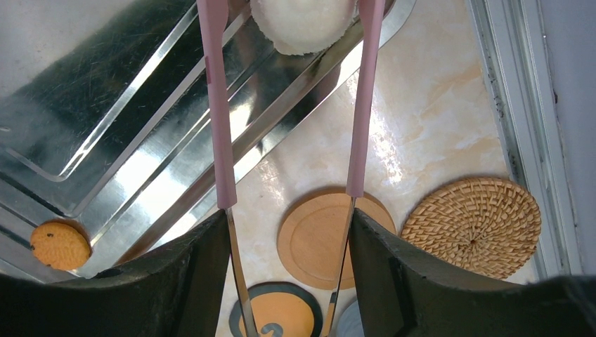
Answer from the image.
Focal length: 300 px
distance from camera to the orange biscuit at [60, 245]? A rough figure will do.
0.22 meters
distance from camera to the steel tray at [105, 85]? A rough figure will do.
0.19 meters
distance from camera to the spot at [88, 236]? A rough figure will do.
0.23 meters
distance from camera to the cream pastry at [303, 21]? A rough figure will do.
0.15 meters
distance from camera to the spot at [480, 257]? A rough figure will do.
0.24 meters
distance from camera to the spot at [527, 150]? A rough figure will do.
0.22 meters
